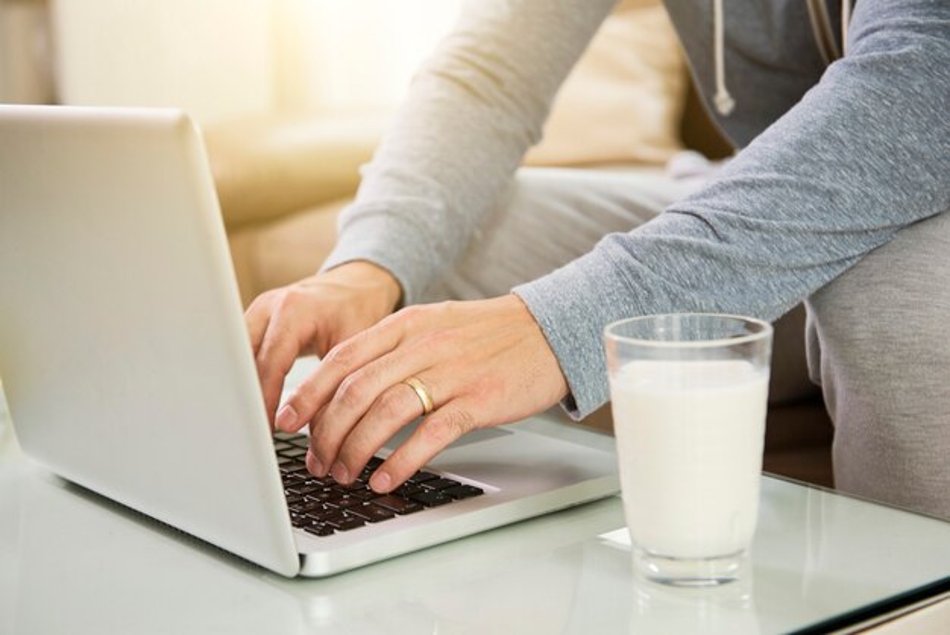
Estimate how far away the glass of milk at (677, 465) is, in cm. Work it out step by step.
Edges: (688, 312), (688, 586)
True size ~ 12.2 cm
Size in pixels = 586 - 312 = 274 px
Focal length ~ 1320 px
Distance = focal length * true size / size in pixels = 1320 * 12.2 / 274 = 58.8 cm
